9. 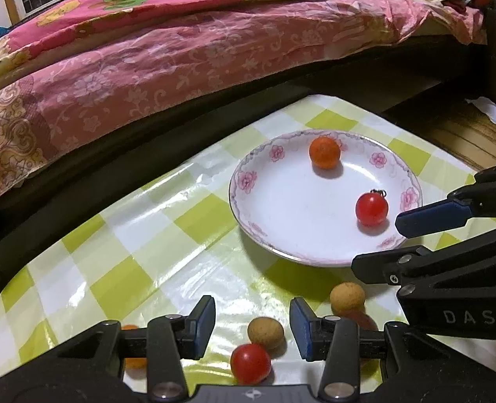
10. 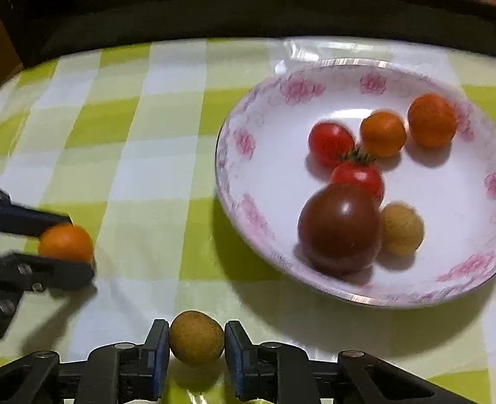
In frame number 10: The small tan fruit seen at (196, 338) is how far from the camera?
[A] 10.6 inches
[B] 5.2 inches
[B] 5.2 inches
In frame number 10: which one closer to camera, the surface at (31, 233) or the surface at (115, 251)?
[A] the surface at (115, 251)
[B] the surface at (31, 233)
[B] the surface at (31, 233)
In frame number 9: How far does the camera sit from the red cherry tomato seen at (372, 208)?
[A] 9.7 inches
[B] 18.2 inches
[A] 9.7 inches
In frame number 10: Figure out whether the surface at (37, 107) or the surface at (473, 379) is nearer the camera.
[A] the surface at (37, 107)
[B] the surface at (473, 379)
[B] the surface at (473, 379)
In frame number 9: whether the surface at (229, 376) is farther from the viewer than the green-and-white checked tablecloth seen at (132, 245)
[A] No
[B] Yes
[A] No
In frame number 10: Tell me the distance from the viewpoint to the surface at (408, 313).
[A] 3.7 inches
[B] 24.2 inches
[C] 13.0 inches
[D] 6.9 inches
[D] 6.9 inches
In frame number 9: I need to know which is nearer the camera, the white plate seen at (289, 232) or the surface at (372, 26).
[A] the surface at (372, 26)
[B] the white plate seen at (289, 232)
[B] the white plate seen at (289, 232)
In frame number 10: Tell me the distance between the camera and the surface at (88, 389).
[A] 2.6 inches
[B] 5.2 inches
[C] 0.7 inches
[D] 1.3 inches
[A] 2.6 inches
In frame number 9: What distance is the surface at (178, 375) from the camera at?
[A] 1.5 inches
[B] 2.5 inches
[B] 2.5 inches
